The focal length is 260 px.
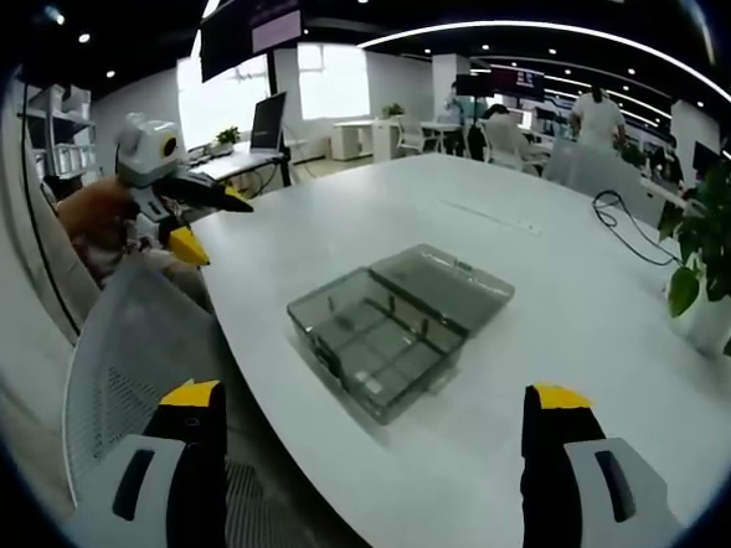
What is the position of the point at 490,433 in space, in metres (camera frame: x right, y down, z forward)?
(0.110, 0.143, 0.183)

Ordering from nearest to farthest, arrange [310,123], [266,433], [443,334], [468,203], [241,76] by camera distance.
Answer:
[266,433] → [443,334] → [468,203] → [241,76] → [310,123]

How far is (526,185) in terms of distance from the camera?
780 millimetres

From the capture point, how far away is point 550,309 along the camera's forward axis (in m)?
0.296

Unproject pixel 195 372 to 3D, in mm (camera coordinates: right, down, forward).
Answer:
(-183, 106, 224)

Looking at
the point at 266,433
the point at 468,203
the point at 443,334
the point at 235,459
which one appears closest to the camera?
the point at 235,459

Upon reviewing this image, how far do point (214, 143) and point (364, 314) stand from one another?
3.516m

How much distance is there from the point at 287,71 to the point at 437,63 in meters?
3.287

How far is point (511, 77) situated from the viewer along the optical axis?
180.6cm

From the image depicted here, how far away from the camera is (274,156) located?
0.816m

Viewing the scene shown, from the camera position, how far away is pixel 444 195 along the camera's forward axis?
2.204ft

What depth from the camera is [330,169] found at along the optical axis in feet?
13.746

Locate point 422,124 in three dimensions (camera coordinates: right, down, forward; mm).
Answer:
(773, -2071, 3150)

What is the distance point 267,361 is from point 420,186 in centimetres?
65.8

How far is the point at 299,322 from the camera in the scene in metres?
0.258

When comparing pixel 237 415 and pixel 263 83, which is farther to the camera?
pixel 263 83

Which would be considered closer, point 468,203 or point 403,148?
point 468,203

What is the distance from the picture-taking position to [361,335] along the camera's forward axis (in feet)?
0.975

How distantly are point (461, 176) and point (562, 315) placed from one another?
27.35 inches

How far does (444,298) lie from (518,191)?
2.097ft

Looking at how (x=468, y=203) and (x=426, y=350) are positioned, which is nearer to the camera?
(x=426, y=350)

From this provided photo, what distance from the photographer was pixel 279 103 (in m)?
0.757

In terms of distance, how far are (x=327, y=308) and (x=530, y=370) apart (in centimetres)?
24.8
